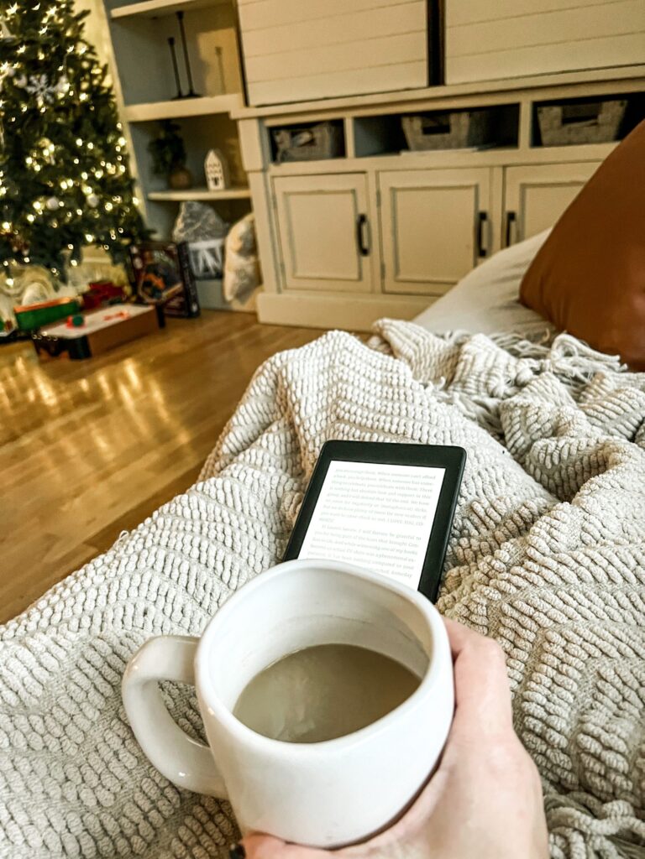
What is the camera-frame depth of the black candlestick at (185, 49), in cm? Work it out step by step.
Edge pixels: (177, 12), (192, 98)
Physical span across the view ≈ 37.2 cm
Span in the image = √((192 − 177)² + (98 − 12)²) = 87 px
Focal length ≈ 680 px
Depth = focal length × physical span / span in the image = 680 × 37.2 / 87 = 290.8 cm
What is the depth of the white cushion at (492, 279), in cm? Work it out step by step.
Edge pixels: (414, 322), (546, 323)
Physical span across the view ≈ 25.3 cm
Span in the image = √((546 − 414)² + (323 − 322)²) = 132 px
Depth = focal length × physical span / span in the image = 680 × 25.3 / 132 = 130.3 cm
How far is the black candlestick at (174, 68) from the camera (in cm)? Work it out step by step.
Edge pixels: (171, 36), (178, 99)
Physical span across the view ≈ 27.4 cm
Span in the image = √((178 − 171)² + (99 − 36)²) = 63 px
Depth = focal length × physical span / span in the image = 680 × 27.4 / 63 = 295.7 cm
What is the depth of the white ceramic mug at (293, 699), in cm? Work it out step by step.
Edge pixels: (122, 701), (453, 701)
Physical span across the view ≈ 15.7 cm
Span in the image = 453 − 122 = 331 px
Depth = focal length × physical span / span in the image = 680 × 15.7 / 331 = 32.3 cm
